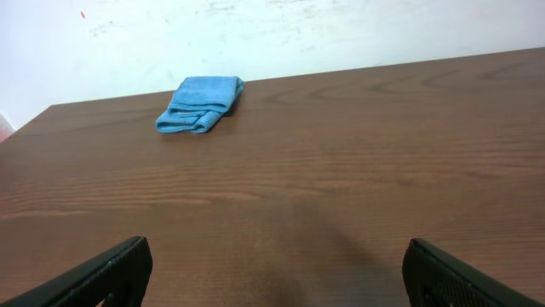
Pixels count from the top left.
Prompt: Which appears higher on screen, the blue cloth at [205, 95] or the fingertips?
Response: In the shot, the blue cloth at [205, 95] appears higher than the fingertips.

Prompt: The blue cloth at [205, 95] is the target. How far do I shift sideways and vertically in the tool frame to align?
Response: The gripper should go 123 mm to the left and 50 mm down.

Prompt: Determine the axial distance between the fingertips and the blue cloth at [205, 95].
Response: 413 mm or so.

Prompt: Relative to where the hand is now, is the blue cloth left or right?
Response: Looks like left.

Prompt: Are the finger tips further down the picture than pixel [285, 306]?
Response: No.

